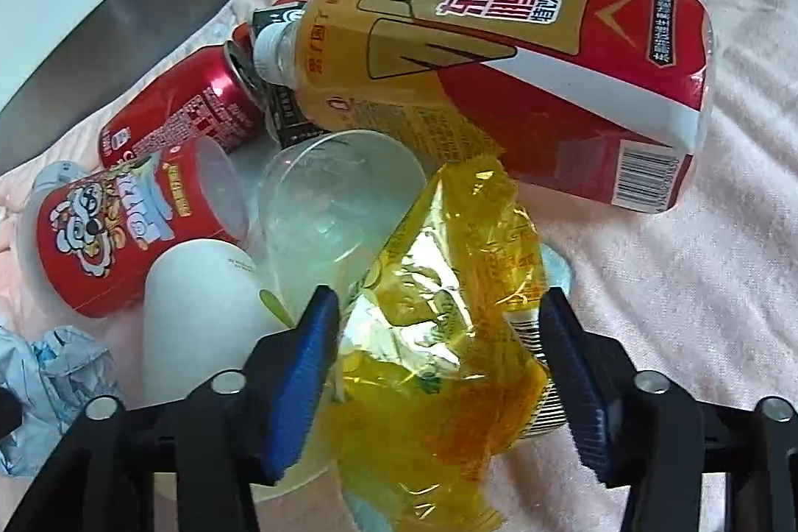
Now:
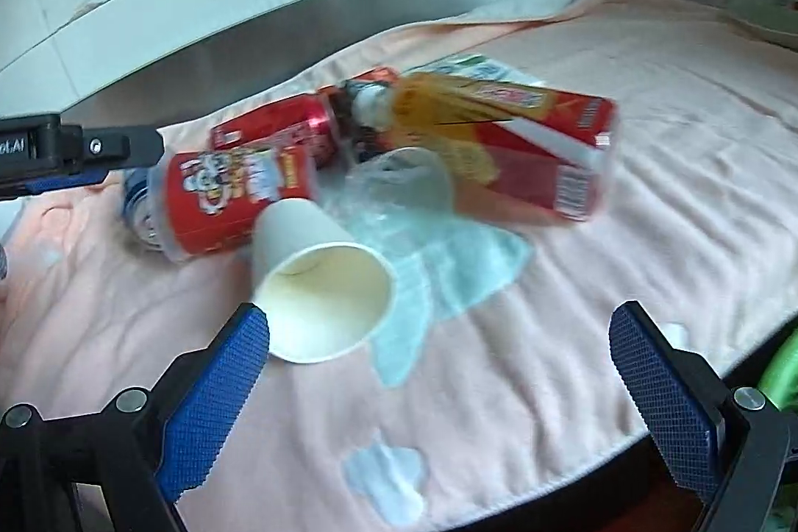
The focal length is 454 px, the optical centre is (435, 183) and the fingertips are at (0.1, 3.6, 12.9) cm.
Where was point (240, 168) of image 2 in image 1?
[114, 202]
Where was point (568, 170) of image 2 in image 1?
[642, 148]
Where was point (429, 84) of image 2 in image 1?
[351, 6]
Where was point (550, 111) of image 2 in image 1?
[582, 30]
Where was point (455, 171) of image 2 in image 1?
[424, 152]
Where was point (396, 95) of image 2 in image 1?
[302, 35]
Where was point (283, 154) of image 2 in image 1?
[165, 166]
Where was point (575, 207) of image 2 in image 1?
[650, 202]
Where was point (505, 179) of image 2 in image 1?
[516, 160]
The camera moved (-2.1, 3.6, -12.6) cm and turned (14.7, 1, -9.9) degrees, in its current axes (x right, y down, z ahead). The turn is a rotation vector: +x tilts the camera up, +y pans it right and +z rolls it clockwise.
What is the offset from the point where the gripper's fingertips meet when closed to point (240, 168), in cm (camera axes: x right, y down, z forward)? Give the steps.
In image 1: (114, 202)
Lens distortion: too large to triangulate
Estimated depth: about 28.8 cm
Right of the camera: about -13.3 cm
Down from the camera: about -1.0 cm
Offset = (right, down, depth) - fingertips = (-13.3, -1.0, 28.8) - (0.1, 3.6, 12.9) = (-13.4, -4.6, 15.9) cm
Between the fingers? no
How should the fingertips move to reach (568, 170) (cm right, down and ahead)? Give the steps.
In image 1: (642, 148)
Lens distortion: large, but it mostly cancels out here
Corrected for the turn = (642, 148) rotated by (-14.7, -1, 9.9) degrees = (630, 301)
Shift in y = 301 - 170 = 131 px
Pixels from centre = 301 - 183 = 118 px
Depth = (focal length * move down - pixels from centre * move ahead) / shift = (454 * 3.6 - 118 * (-12.6)) / 131 = (1634.4 - (-1486.8)) / 131 = 3121.2 / 131 = 23.8 cm
Right of the camera: about 7.2 cm
Down from the camera: about -0.7 cm
Offset = (right, down, depth) - fingertips = (7.2, -0.7, 23.8) - (0.1, 3.6, 12.9) = (7.1, -4.3, 10.9) cm
Between the fingers? no
